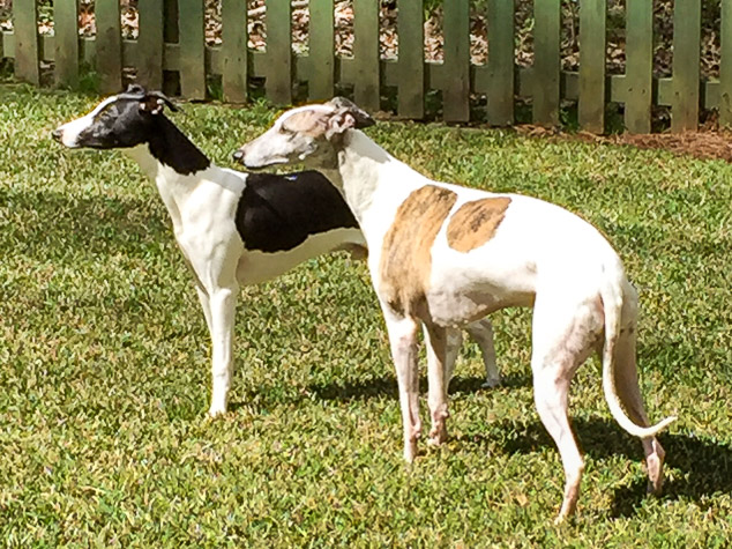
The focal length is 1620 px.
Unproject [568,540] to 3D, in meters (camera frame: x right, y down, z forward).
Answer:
(0.67, 0.87, 5.32)

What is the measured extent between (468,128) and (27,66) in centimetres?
383

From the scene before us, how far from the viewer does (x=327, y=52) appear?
12.7 m

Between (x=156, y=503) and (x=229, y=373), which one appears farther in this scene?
(x=229, y=373)

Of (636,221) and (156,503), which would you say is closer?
(156,503)

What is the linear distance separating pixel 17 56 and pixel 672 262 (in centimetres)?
669

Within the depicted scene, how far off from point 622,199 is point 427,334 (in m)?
4.62

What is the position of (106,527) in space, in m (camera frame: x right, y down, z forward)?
(-0.88, 0.86, 5.50)

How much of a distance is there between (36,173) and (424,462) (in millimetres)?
5759

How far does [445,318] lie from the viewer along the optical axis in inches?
227

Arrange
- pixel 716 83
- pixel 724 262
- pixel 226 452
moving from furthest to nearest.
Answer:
pixel 716 83 > pixel 724 262 > pixel 226 452

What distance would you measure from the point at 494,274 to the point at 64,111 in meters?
7.67

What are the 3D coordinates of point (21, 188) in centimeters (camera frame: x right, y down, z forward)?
(-228, -57, 1071)

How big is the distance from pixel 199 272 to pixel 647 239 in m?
3.71

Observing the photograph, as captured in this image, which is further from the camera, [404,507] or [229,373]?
[229,373]

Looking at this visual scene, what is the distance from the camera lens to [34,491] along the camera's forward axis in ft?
19.2

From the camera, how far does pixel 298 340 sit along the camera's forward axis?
7840 millimetres

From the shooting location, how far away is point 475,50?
15281mm

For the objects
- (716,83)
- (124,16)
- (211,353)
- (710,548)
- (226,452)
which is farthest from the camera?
(124,16)

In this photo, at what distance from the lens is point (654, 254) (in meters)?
9.27

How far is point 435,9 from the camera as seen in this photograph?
15070 millimetres

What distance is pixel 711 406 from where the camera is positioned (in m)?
6.74

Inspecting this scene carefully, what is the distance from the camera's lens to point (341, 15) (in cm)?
1620
